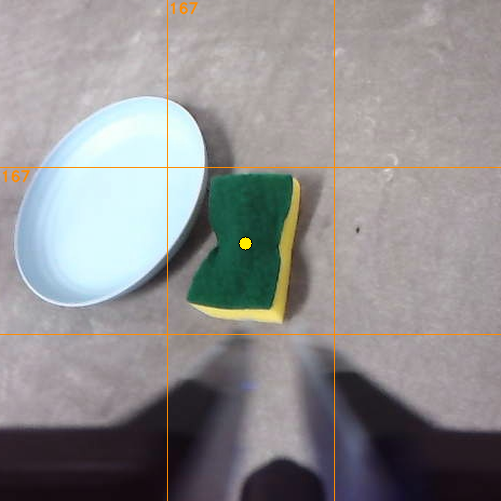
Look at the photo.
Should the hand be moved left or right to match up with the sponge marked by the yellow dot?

Left.

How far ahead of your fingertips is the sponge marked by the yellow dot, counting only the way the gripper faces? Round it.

Approximately 14cm.

